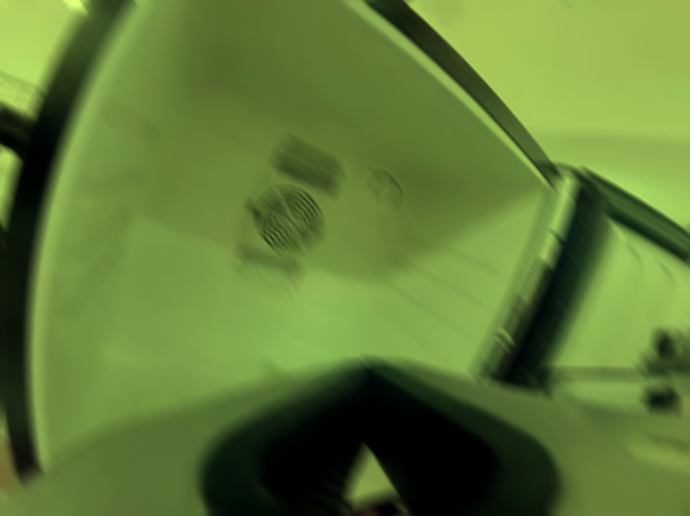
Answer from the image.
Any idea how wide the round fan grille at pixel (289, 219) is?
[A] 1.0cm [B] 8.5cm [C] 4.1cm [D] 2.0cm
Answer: [B]
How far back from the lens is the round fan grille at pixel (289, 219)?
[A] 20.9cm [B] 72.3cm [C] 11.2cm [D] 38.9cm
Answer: [D]
